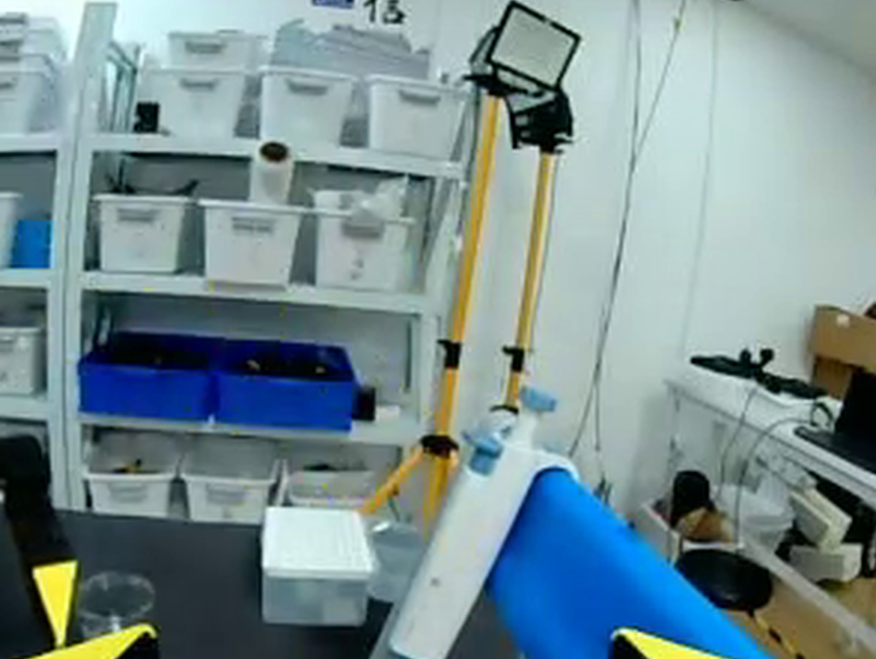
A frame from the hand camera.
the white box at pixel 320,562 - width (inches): 4.0
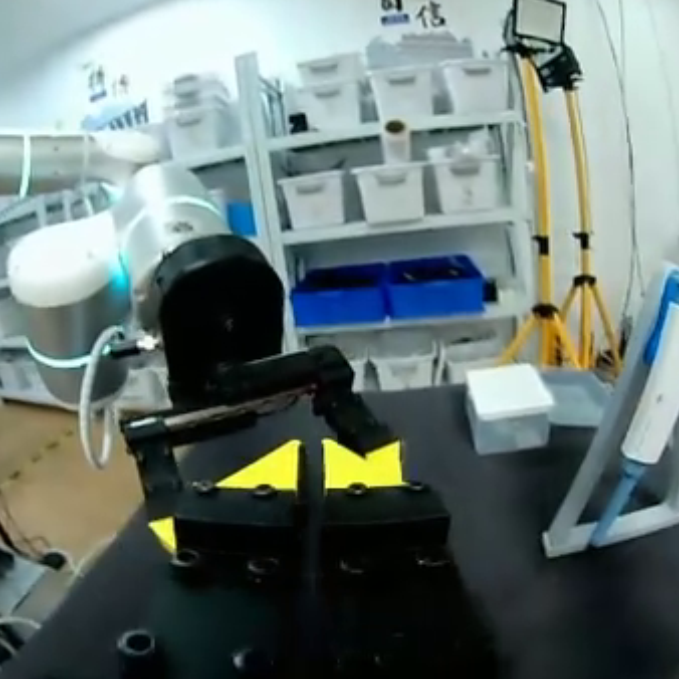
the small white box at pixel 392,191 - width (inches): 9.7
